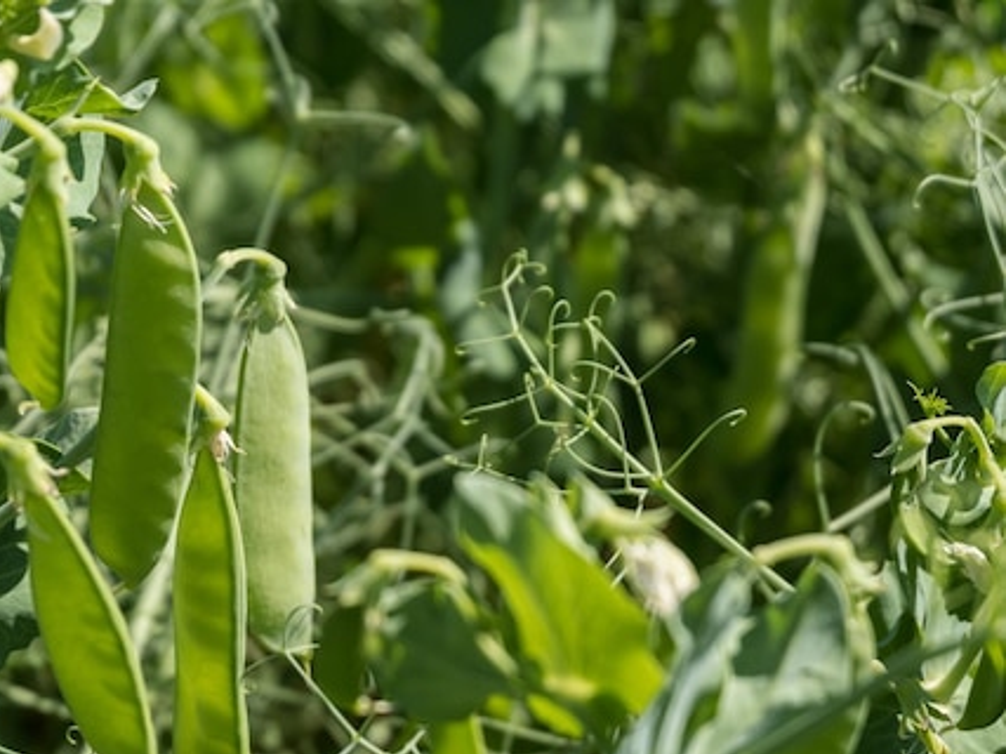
Does the curved pea pod located at (147, 380) measure less than 3 cm from side to side? Answer yes or no.
=> Yes
how long the curved pea pod located at (147, 380) is? Answer in centimeters.
=> 7.1
